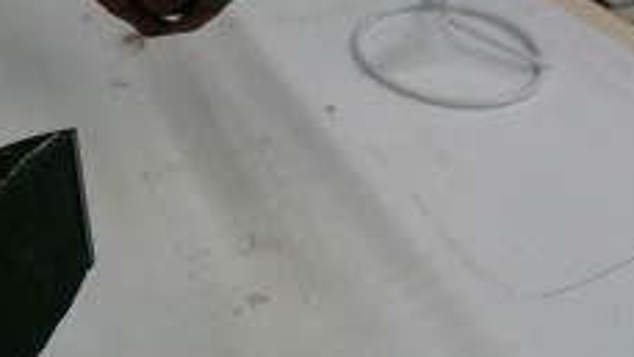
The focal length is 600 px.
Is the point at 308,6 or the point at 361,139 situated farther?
the point at 308,6

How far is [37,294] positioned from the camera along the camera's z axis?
7.6 centimetres

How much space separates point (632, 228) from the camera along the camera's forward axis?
312 millimetres

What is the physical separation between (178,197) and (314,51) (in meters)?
0.17

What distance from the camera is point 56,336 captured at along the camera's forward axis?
0.25 m

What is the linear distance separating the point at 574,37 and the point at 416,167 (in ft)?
0.69

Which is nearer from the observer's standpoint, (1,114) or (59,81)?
(1,114)

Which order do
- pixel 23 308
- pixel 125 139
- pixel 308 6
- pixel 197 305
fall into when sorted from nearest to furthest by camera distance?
pixel 23 308 → pixel 197 305 → pixel 125 139 → pixel 308 6

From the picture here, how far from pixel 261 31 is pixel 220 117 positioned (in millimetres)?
107

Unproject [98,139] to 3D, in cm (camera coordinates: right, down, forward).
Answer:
(-12.5, -2.2, 34.2)

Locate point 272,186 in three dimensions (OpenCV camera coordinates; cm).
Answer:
(-2.4, 0.4, 32.1)

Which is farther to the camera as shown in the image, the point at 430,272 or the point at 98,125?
the point at 98,125

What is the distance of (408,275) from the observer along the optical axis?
0.929 ft

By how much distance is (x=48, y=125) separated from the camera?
0.35 m

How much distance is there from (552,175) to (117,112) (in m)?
0.26

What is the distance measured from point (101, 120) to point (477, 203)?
22.1 cm

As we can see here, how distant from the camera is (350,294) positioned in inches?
10.75

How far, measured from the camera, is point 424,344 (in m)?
0.26

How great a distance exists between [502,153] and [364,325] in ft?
0.48

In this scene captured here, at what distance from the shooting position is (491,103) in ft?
1.25

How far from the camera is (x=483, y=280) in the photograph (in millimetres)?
283

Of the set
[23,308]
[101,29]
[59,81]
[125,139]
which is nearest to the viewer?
[23,308]

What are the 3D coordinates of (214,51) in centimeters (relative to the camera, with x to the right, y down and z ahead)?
(-7.2, -9.0, 41.7)
